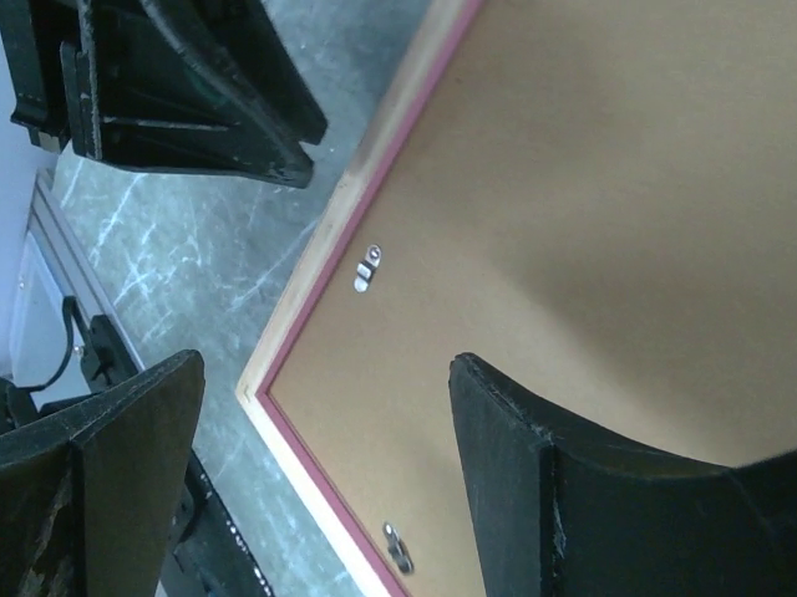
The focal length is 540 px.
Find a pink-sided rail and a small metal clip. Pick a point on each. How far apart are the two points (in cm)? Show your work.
Pink-sided rail: pixel (346, 516), depth ≈ 26.4 cm
Small metal clip: pixel (369, 266), depth ≈ 24.7 cm
Difference in the image plane ≈ 12.2 cm
Depth difference = 26.4 - 24.7 = 1.7 cm
Total distance = √(difference in the image plane² + depth difference²) = √(12.2² + 1.7²) = 12.3 cm
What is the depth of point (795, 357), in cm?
14.9
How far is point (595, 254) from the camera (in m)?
0.183
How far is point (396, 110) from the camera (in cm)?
21.9
